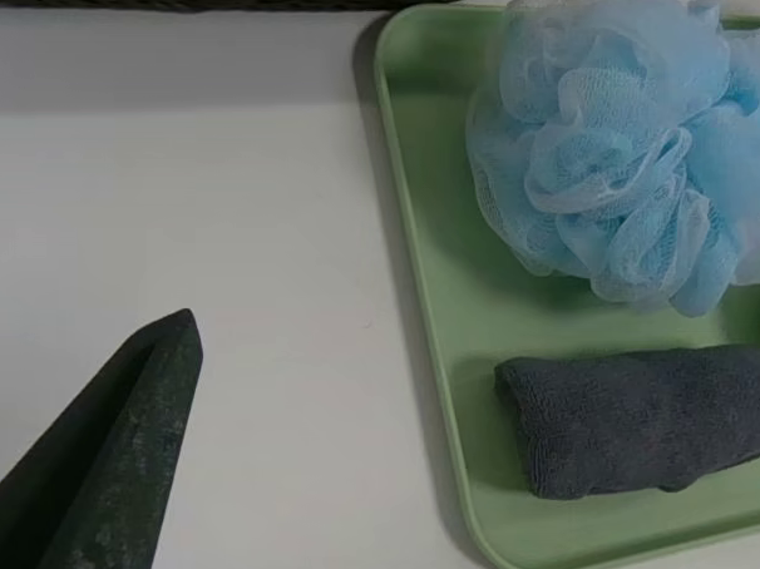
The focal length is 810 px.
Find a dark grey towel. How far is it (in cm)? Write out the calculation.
Location: (640, 419)
Edges: (639, 353), (647, 488)
Apparent size = sqrt((647 - 639)^2 + (488 - 353)^2) = 135 px
Physical size: about 5.6 cm
Distance from the camera = focal length * physical size / apparent size = 810 * 5.6 / 135 = 33.6 cm
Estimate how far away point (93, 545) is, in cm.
8.3
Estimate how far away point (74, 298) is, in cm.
30.9
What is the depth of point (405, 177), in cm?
35.3
